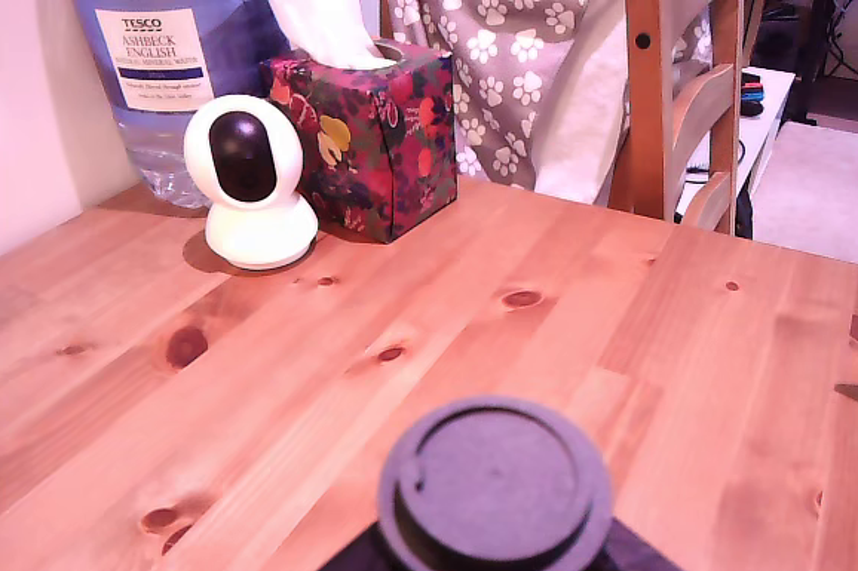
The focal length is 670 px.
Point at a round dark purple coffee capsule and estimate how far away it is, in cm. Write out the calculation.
Location: (493, 490)
Endpoints: (377, 501), (612, 501)
Apparent span = 612 − 377 = 235 px
Real span ≈ 3.3 cm
Depth = focal length × real span / apparent span = 670 × 3.3 / 235 = 9.4 cm
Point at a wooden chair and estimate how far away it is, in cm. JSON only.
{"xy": [683, 106], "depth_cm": 65.4}
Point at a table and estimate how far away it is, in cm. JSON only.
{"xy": [698, 370], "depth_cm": 42.1}
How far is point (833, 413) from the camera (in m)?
0.391
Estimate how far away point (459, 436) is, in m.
0.097
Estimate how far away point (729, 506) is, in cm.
34.3
